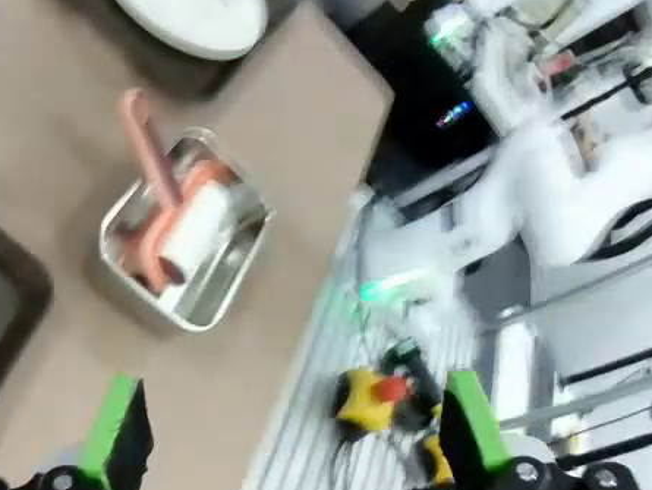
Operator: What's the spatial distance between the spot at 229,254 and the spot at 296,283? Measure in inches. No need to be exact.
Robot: 4 in
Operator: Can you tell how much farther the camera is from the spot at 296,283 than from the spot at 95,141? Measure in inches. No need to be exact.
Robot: 5 in
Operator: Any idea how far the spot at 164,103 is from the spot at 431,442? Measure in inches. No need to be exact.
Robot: 28 in
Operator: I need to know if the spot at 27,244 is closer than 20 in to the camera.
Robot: yep
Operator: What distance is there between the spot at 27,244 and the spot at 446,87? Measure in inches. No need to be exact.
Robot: 64 in
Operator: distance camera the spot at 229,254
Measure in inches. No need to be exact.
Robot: 21 in
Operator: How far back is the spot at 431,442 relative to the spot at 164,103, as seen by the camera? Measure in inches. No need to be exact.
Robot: 13 in
